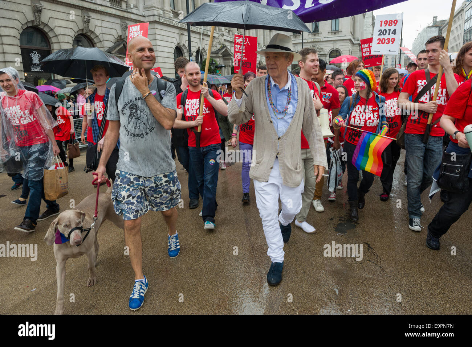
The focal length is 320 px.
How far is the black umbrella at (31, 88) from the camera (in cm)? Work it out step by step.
Edge pixels: (22, 84), (38, 90)
Actual size ≈ 36.3 cm
Size in pixels = √((38 - 22)² + (90 - 84)²) = 17 px
Depth = focal length · actual size / size in pixels = 320 · 36.3 / 17 = 683.3 cm
